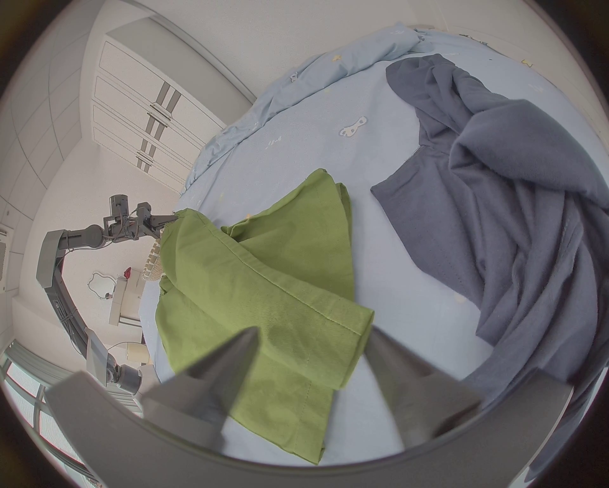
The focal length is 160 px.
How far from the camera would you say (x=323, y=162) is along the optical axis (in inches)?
8.76

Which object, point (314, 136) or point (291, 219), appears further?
point (314, 136)

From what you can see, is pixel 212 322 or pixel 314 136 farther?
pixel 314 136

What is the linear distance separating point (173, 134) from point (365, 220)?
185.9 centimetres

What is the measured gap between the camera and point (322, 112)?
301 mm

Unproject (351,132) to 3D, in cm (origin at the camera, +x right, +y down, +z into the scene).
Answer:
(7.2, -17.0, 21.6)

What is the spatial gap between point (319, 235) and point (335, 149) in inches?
5.76

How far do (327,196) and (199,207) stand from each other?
0.537m

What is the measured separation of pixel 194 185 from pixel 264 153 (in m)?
0.790

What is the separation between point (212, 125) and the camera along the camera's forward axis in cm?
105.0

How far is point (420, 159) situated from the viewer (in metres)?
0.136

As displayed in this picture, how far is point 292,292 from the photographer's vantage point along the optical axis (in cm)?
11.6

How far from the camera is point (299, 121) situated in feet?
1.127

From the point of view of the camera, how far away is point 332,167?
20.6cm

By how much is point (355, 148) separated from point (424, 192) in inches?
4.62

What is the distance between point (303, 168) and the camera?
0.799ft

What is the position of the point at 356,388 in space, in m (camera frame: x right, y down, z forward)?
(0.040, 0.107, 0.095)

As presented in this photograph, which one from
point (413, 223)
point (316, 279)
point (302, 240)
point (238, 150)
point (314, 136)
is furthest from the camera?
point (238, 150)

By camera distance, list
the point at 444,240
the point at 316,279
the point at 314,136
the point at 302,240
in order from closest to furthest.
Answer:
1. the point at 444,240
2. the point at 316,279
3. the point at 302,240
4. the point at 314,136

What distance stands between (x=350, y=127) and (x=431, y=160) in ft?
0.493

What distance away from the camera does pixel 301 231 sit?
0.581ft

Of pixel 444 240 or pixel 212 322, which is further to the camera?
pixel 212 322

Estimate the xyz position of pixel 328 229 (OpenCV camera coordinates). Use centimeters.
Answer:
(2.3, -1.5, 15.7)
